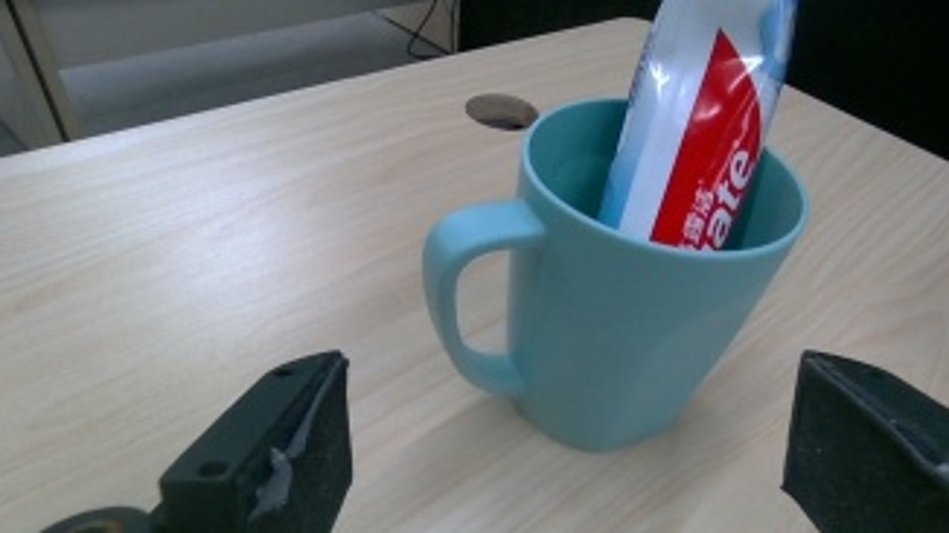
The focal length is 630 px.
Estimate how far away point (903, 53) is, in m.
0.723
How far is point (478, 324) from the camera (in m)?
0.275
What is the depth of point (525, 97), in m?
0.437
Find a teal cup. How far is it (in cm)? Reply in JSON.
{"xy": [627, 310], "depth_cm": 17.6}
